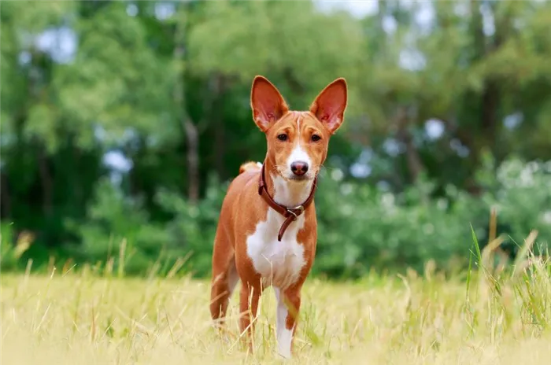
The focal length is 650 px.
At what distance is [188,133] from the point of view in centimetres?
1703

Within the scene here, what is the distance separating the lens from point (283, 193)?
140 inches

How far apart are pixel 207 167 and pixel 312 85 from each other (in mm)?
4505

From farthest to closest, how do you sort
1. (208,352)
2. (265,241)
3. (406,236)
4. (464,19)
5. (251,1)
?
(464,19) → (251,1) → (406,236) → (265,241) → (208,352)

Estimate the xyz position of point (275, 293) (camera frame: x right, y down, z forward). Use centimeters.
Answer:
(0, 69, 398)

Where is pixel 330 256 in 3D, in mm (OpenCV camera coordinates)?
(1041, 1381, 12117)

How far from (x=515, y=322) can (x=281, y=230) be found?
4.23 feet

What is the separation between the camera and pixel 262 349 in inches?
131

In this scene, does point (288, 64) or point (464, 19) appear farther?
point (464, 19)

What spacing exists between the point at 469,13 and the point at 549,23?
2.56 meters

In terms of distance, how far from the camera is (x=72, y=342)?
10.3 feet

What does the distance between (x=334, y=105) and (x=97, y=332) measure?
5.91 feet

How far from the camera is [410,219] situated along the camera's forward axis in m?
12.2

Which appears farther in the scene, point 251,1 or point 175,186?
point 175,186

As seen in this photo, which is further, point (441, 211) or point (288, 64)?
point (288, 64)

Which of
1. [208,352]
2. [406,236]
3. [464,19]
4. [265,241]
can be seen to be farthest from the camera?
[464,19]

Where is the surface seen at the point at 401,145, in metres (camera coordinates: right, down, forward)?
(3.73, -1.09, 19.17)

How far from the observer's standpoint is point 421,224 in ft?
40.9

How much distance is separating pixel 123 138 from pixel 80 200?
391cm

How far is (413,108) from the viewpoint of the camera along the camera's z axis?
19.0 m

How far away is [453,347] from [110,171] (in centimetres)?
1671

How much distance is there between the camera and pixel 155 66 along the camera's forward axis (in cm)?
1606

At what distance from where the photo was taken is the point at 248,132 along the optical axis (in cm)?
1898
